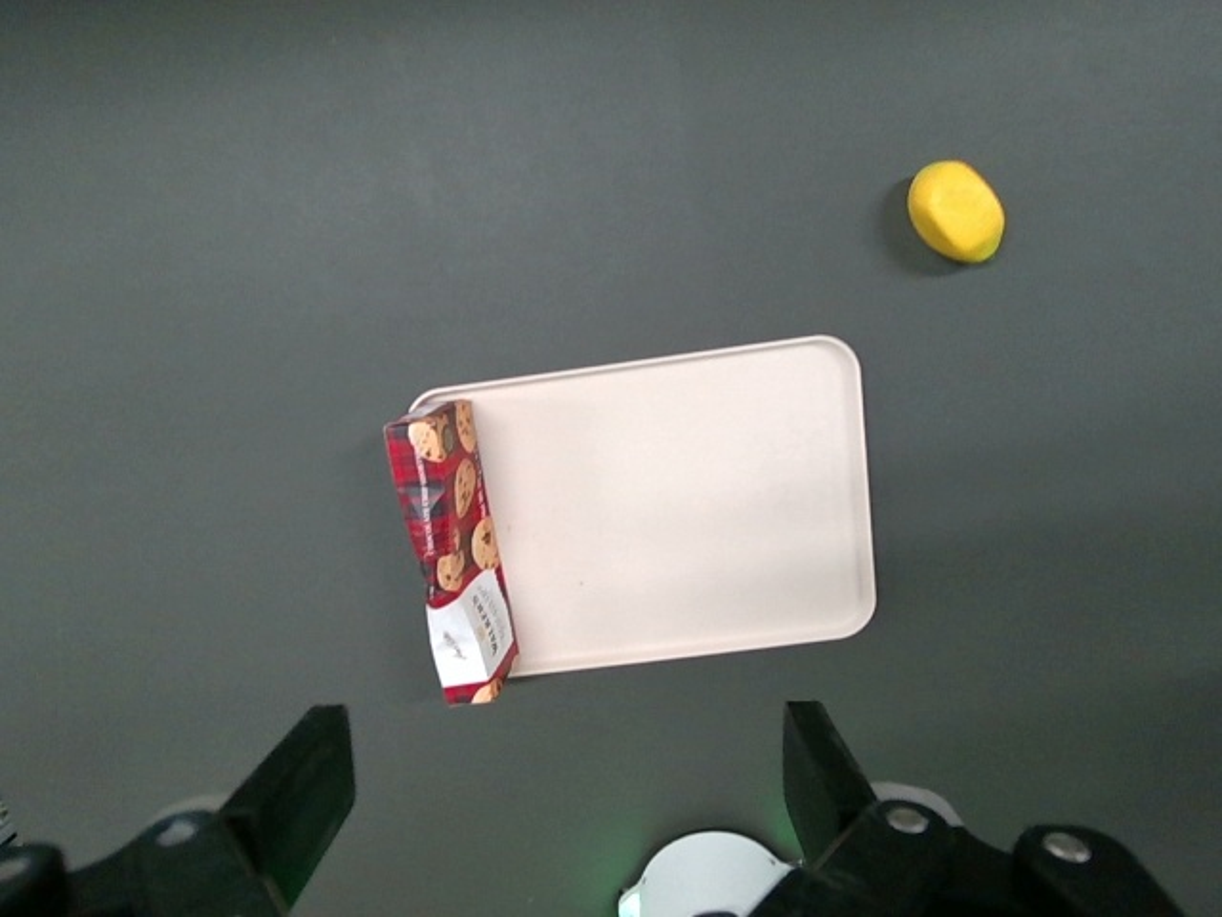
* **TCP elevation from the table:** 46.2 cm.
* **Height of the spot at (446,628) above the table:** 8.2 cm.
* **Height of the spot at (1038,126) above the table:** 0.0 cm.
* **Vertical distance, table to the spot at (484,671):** 7.6 cm.
